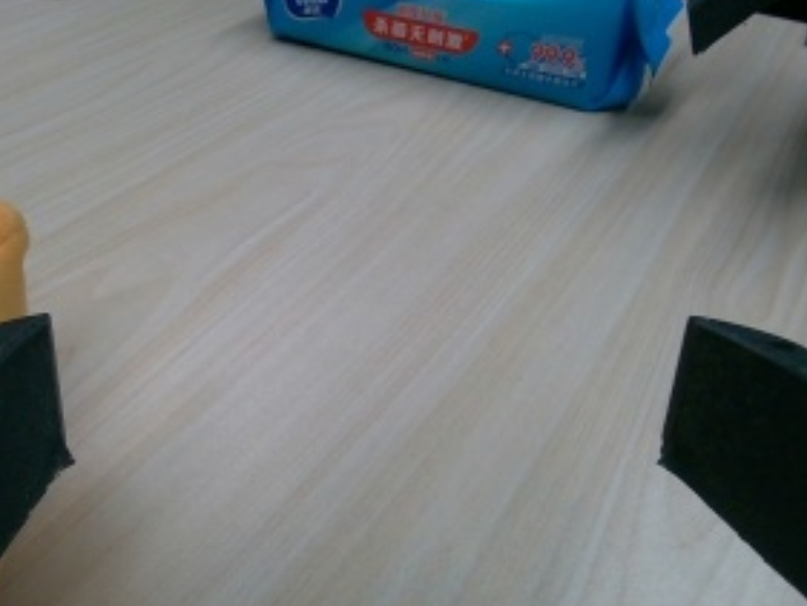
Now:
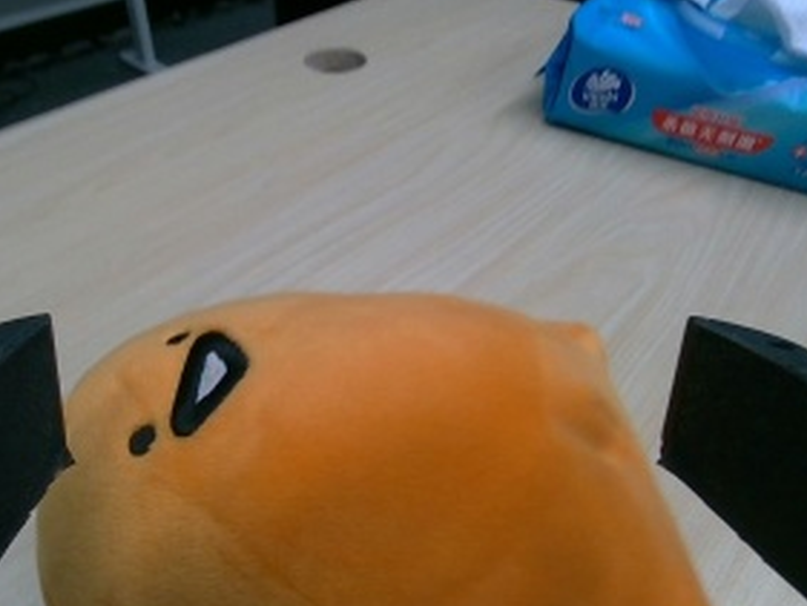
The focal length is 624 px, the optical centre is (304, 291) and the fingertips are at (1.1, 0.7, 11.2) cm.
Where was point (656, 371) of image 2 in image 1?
[287, 286]
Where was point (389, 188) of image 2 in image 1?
[64, 110]
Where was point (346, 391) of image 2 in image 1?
out of view
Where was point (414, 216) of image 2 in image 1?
[79, 138]
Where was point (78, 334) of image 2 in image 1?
out of view
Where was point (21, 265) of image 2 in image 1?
out of view
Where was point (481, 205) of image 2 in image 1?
[162, 122]
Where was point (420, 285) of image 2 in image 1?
[49, 210]
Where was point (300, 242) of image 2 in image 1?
out of view
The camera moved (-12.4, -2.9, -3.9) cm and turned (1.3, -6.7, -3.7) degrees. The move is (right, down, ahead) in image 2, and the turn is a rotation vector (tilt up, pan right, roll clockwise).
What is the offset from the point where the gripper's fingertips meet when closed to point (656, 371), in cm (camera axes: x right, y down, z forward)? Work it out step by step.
In image 1: (287, 286)
Lens distortion: small
With the camera's turn undone = (287, 286) rotated by (-1.3, 6.7, 3.7) degrees = (360, 301)
Parallax in x = 360 - 656 = -296 px
Pixels from centre = 360 - 304 = 56 px
Depth = (focal length * move right - pixels from centre * move ahead) / parallax = (624 * (-12.4) - 56 * (-3.9)) / (-296) = (-7737.6 - (-218.4)) / (-296) = -7519.2 / (-296) = 25.4 cm
Right of the camera ≈ 14.5 cm
Down from the camera ≈ 3.3 cm
Offset = (right, down, depth) - fingertips = (14.5, 3.3, 25.4) - (1.1, 0.7, 11.2) = (13.4, 2.6, 14.2) cm
Between the fingers? no
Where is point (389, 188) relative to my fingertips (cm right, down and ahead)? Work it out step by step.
In image 1: (64, 110)
Lens distortion: small
With the camera's turn undone = (64, 110) rotated by (-1.3, 6.7, 3.7) degrees = (157, 119)
Parallax in x = 157 - 389 = -232 px
Pixels from centre = 157 - 304 = -147 px
Depth = (focal length * move right - pixels from centre * move ahead) / parallax = (624 * (-12.4) - (-147) * (-3.9)) / (-232) = (-7737.6 - 573.3) / (-232) = -8310.9 / (-232) = 35.8 cm
Right of the camera = (x - centre x) * depth / focal length = (389 - 304) * 35.8 / 624 = 4.9 cm
Down from the camera = (y - centre y) * depth / focal length = (188 - 291) * 35.8 / 624 = -5.9 cm
Offset = (right, down, depth) - fingertips = (4.9, -5.9, 35.8) - (1.1, 0.7, 11.2) = (3.8, -6.6, 24.6) cm
Between the fingers? no
